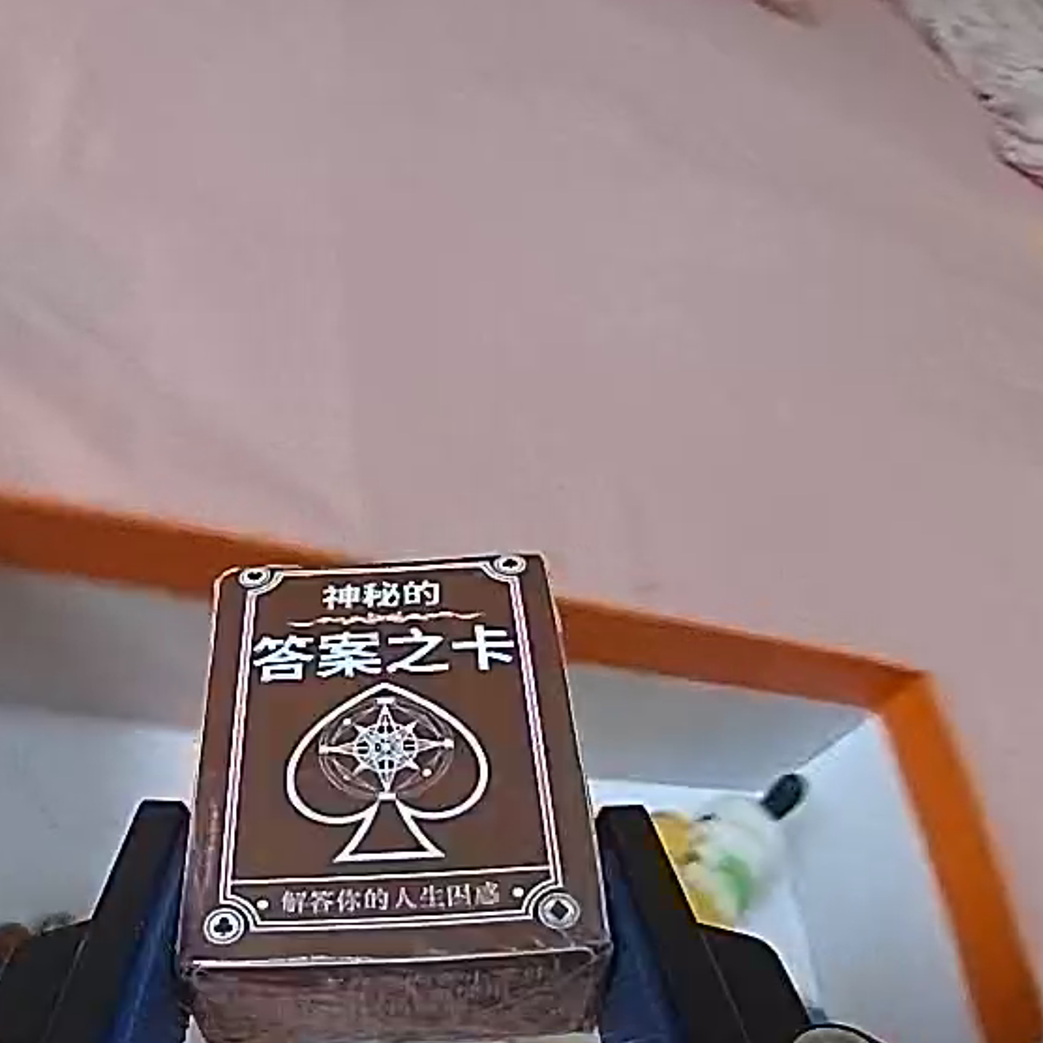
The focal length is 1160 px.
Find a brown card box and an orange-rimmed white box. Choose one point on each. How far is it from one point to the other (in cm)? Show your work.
Brown card box: pixel (393, 843), depth ≈ 10.3 cm
Orange-rimmed white box: pixel (49, 674), depth ≈ 21.9 cm
Difference in the image plane ≈ 6.6 cm
Depth difference = 21.9 − 10.3 = 11.6 cm
Straight-line distance = √(difference in the image plane² + depth difference²) = √(6.6² + 11.6²) = 13.3 cm
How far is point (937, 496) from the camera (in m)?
0.45
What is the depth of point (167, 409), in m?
0.29
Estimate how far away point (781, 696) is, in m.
0.27
